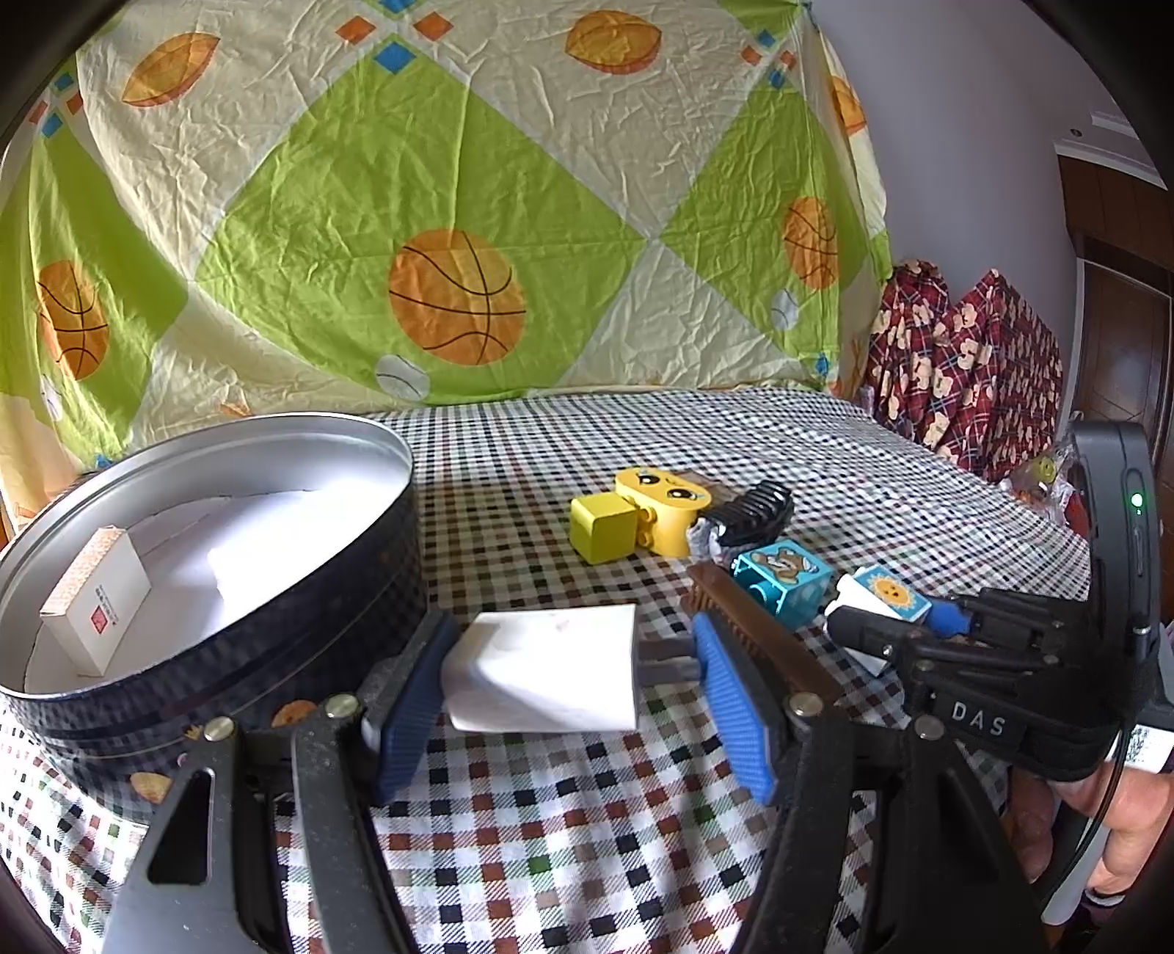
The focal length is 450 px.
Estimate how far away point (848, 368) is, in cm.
70.2
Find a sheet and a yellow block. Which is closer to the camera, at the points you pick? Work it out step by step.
Sheet: pixel (515, 842), depth ≈ 10.5 cm
Yellow block: pixel (601, 518), depth ≈ 23.0 cm
Comparison: 10.5 < 23.0
Closer to the camera: sheet
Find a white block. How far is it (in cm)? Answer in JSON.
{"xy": [532, 671], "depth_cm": 9.6}
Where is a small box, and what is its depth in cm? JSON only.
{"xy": [784, 577], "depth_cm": 17.8}
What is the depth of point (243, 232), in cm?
30.7
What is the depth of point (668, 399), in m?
0.564
